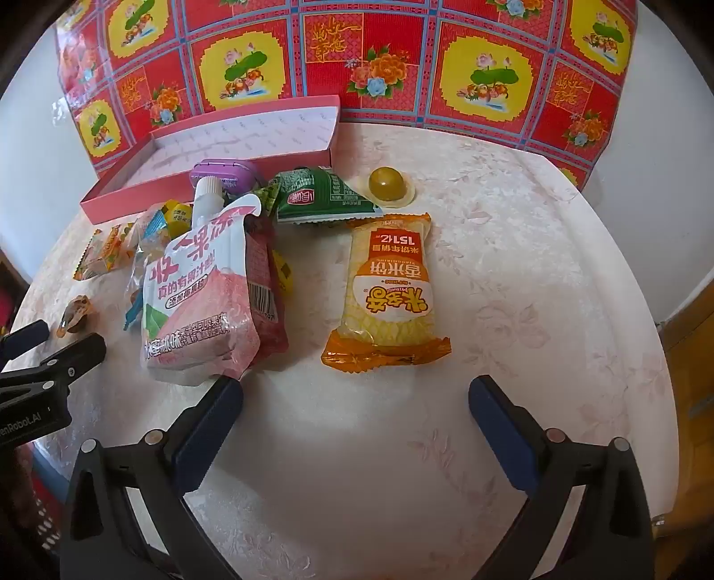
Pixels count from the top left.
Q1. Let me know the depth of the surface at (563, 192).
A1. 21.3 cm

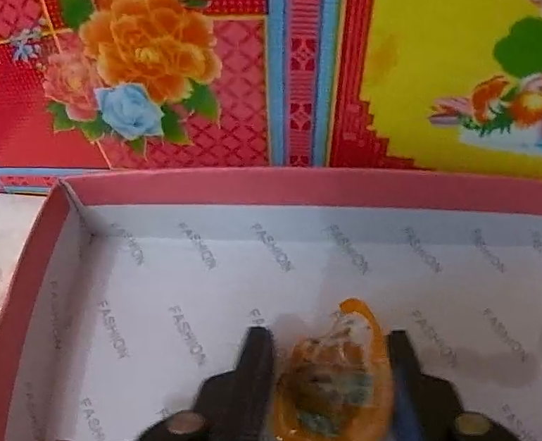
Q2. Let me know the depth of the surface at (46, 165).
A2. 16.1 cm

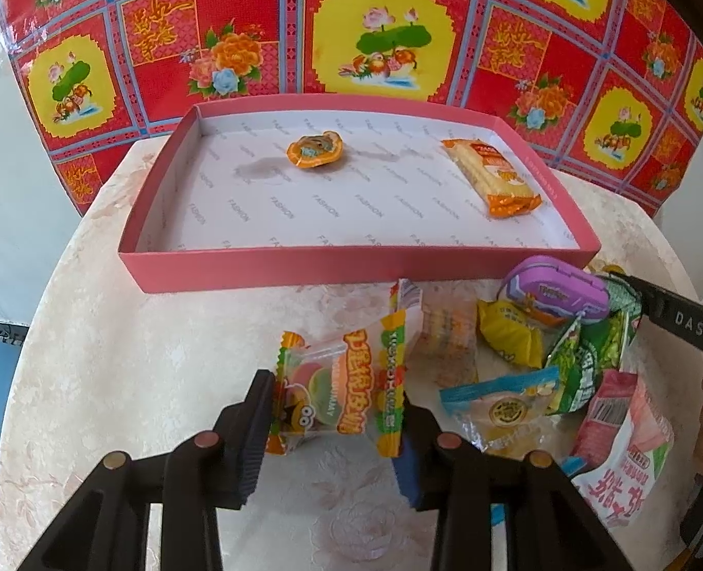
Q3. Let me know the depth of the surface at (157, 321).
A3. 13.2 cm

